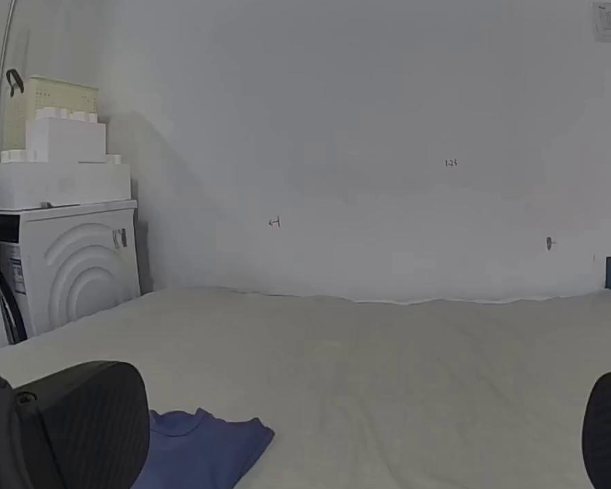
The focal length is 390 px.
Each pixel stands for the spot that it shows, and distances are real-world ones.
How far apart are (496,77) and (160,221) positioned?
4.742 ft

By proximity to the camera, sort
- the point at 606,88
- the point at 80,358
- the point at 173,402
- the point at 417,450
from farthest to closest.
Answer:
1. the point at 606,88
2. the point at 80,358
3. the point at 173,402
4. the point at 417,450

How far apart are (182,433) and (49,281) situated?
2.761 feet

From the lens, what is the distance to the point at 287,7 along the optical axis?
130.2cm

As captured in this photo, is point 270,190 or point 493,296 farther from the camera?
point 270,190

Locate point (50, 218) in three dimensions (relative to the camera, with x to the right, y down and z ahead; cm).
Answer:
(-83.8, -5.3, 111.7)

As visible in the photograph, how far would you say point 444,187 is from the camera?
1.225 meters

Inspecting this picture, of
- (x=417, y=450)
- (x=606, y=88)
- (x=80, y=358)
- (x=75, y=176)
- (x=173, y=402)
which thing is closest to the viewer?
(x=417, y=450)

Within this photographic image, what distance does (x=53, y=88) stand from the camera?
1.273 metres

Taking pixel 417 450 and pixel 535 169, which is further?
pixel 535 169

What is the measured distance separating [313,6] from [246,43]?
0.302 m

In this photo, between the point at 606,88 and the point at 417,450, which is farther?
the point at 606,88

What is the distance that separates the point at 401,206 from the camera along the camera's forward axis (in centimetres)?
128.2

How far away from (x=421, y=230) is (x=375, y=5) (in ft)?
2.704

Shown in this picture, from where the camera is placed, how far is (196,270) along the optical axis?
1.597m

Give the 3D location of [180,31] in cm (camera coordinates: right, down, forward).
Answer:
(-57.7, -88.9, 147.5)

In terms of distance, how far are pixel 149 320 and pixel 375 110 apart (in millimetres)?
993

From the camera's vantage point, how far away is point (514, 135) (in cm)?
111.9

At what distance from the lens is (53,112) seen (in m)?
1.148

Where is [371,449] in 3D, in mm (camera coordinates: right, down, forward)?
(87, 311, 534)

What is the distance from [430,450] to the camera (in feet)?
1.672

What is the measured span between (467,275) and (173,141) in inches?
49.90

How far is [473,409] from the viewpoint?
0.588 m
